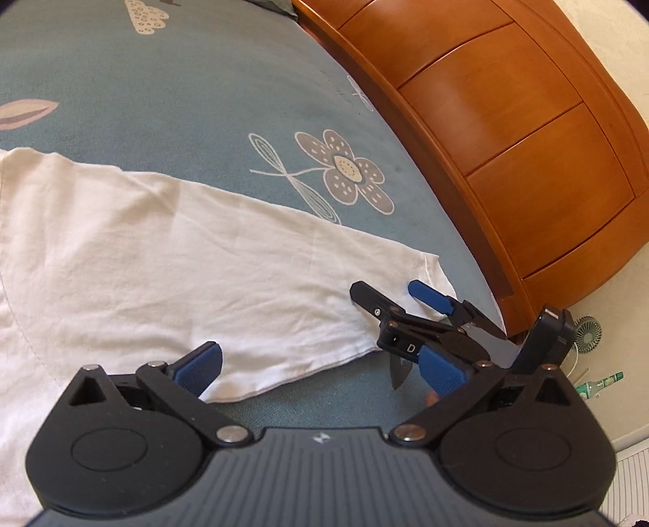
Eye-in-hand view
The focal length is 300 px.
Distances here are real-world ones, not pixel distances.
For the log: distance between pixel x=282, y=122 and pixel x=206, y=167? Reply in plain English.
It comes to 6.0in.

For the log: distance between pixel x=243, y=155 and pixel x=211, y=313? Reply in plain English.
It comes to 6.1in.

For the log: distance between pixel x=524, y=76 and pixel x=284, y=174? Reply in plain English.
It comes to 24.4in.

